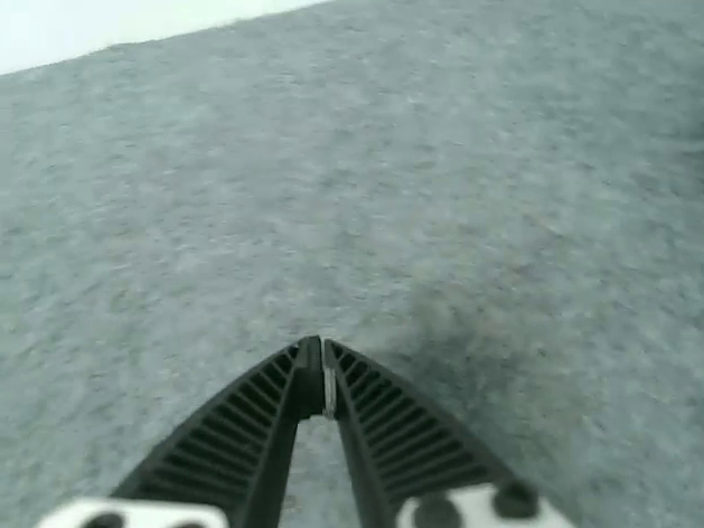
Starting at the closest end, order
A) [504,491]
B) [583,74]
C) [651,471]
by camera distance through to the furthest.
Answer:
[504,491] < [651,471] < [583,74]

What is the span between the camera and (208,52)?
1.018 feet

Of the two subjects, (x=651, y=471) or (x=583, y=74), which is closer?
(x=651, y=471)

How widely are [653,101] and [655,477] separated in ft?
0.668

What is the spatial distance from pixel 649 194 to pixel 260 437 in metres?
0.252

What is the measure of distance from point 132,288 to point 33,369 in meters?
0.055

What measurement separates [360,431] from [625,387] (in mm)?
172

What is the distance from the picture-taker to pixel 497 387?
226 millimetres

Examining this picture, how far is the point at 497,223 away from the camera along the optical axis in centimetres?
25.9

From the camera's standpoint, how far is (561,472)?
0.209 metres

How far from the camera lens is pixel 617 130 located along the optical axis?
0.284 m

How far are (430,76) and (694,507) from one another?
243mm

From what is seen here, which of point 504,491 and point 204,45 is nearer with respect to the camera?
point 504,491

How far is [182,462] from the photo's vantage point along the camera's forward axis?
8.8 cm

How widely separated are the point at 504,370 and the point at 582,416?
3.5 centimetres

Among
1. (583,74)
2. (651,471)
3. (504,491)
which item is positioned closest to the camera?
(504,491)

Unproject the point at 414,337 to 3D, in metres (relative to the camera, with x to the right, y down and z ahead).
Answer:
(0.029, 0.034, 0.235)

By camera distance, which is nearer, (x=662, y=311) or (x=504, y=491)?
(x=504, y=491)

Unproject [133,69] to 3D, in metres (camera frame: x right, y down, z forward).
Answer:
(-0.134, -0.119, 0.310)

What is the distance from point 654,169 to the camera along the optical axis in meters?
0.275

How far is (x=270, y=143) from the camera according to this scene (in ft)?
0.918

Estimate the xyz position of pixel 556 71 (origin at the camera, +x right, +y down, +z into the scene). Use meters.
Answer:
(0.120, -0.113, 0.301)

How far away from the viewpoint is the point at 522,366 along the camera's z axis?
0.230m
